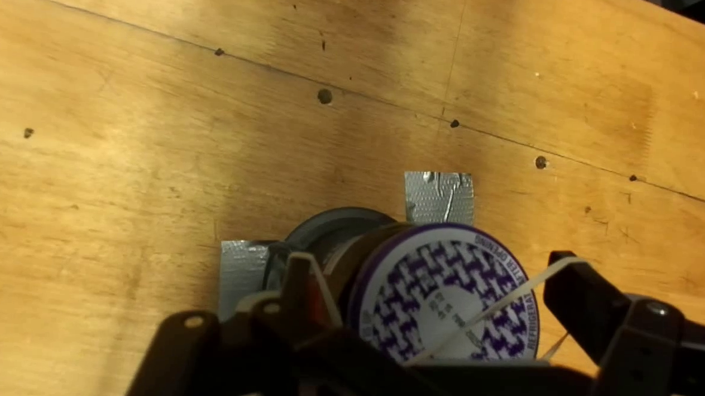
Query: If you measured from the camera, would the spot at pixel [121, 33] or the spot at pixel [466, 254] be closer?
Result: From the camera's viewpoint, the closer of the spot at pixel [121, 33] and the spot at pixel [466, 254] is the spot at pixel [466, 254].
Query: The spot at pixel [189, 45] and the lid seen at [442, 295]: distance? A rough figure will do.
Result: A string stretched from the spot at pixel [189, 45] to the lid seen at [442, 295] would measure 214 millimeters.
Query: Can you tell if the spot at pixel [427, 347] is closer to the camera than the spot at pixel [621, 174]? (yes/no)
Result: Yes
